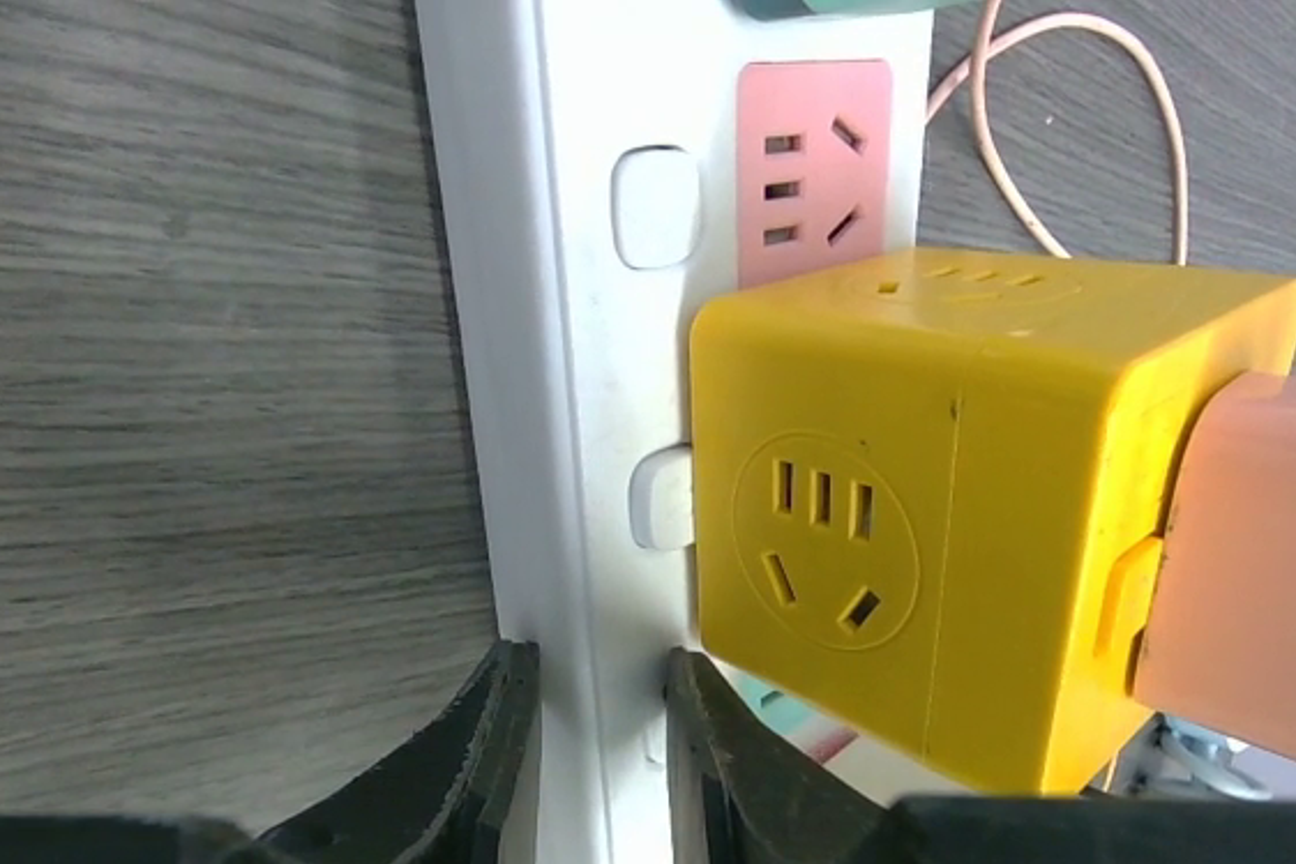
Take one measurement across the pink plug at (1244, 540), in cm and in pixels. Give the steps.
Real span ~ 4.3 cm
Endpoints: (1244, 376), (1244, 740)
Span in the image = 740 - 376 = 364 px
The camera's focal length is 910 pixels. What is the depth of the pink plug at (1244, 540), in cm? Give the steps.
Depth = focal length * real span / span in the image = 910 * 4.3 / 364 = 10.8 cm
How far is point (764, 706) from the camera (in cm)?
16.7
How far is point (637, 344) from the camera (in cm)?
12.5
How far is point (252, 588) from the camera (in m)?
0.132
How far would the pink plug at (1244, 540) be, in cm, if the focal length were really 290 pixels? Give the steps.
Depth = focal length * real span / span in the image = 290 * 4.3 / 364 = 3.4 cm
